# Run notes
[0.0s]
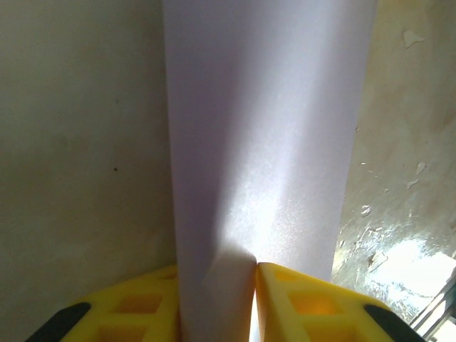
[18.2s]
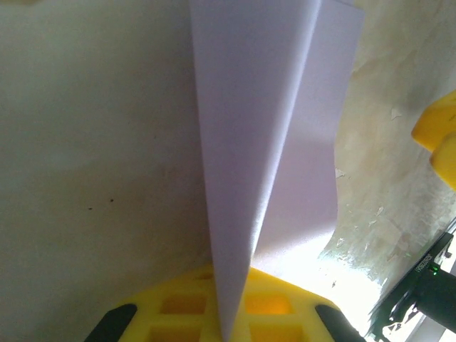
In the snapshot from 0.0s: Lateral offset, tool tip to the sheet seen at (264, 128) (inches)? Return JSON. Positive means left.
{"left_in": -0.4}
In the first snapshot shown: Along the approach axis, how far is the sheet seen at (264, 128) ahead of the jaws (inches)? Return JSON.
{"answer_in": 0.5}
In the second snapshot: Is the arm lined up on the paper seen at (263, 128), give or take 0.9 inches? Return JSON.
{"answer": false}
